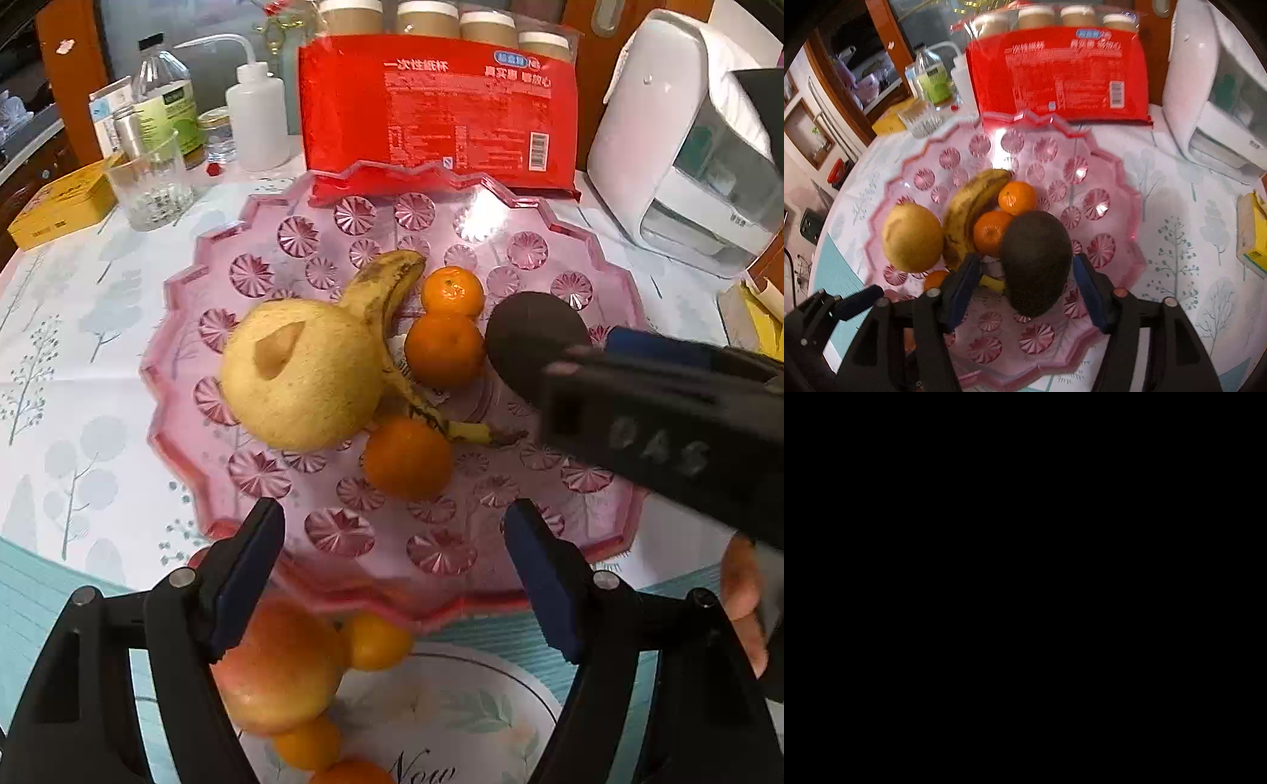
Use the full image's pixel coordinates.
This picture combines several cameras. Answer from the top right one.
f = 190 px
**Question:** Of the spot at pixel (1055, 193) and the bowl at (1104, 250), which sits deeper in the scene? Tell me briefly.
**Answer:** It would be the spot at pixel (1055, 193).

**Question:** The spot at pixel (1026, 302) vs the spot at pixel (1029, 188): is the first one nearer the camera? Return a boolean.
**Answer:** true

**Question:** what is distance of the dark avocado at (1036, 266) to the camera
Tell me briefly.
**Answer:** Estimated at 0.120 meters.

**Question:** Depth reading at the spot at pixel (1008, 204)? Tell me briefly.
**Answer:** Approximately 0.178 meters.

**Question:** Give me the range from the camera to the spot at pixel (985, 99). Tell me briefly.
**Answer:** The depth is 0.240 meters.

